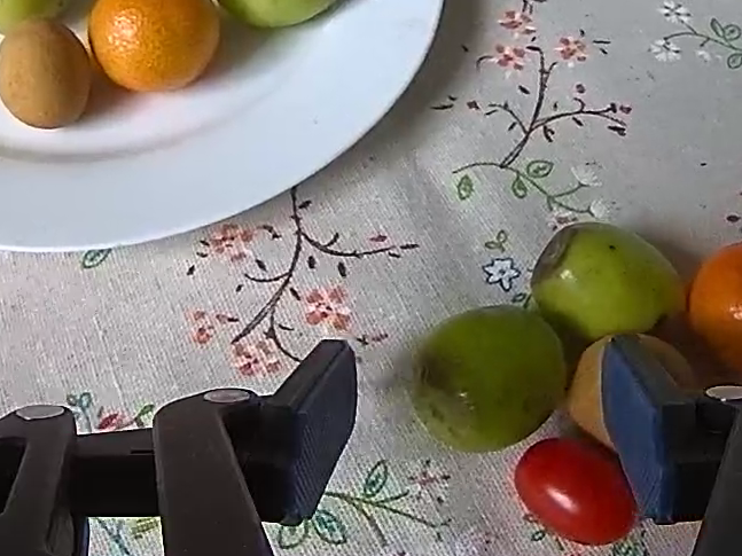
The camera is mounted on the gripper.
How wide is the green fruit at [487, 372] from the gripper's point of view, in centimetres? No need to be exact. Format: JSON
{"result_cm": 3}
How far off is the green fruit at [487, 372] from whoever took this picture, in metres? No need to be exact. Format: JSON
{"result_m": 0.17}
